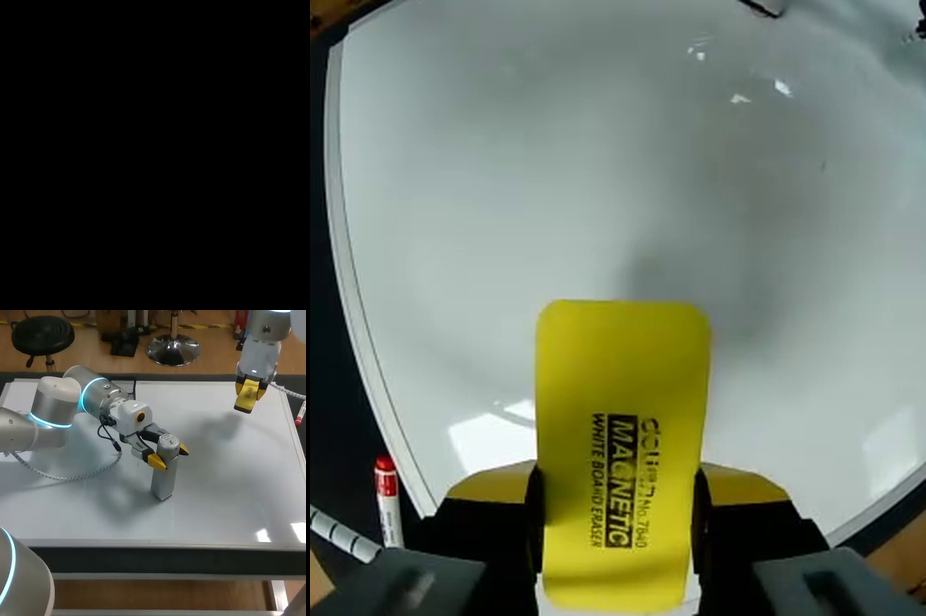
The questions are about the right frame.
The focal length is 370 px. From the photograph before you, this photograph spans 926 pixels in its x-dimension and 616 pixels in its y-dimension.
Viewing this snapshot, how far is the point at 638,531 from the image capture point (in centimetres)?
9.8

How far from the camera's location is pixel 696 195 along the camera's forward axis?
215 millimetres

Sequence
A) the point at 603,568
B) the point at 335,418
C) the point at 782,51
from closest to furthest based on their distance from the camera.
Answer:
the point at 603,568 < the point at 335,418 < the point at 782,51

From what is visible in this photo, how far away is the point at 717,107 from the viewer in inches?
8.65

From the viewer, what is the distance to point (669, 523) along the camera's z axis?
99mm

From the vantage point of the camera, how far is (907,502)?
21.2cm

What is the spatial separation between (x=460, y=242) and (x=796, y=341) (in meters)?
0.216

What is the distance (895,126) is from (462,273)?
36.3cm

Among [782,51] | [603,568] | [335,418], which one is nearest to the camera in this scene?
[603,568]

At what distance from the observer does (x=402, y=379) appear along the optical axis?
0.663ft

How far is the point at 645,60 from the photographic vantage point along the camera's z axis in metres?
0.220

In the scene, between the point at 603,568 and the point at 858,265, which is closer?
the point at 603,568

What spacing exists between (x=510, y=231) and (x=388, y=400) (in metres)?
0.135

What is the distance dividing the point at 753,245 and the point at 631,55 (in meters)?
0.159

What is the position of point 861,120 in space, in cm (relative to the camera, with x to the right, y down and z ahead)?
(19.8, -15.2, 22.5)

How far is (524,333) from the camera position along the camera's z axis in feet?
0.679

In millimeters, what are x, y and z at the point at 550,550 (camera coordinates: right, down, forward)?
(-21, 76, 97)

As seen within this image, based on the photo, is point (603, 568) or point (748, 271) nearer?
point (603, 568)

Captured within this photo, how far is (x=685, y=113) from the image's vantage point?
0.219 m

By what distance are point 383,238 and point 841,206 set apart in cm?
31.4

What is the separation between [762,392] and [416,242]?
0.771ft

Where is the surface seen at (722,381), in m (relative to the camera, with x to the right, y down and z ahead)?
(0.062, 0.043, 0.210)
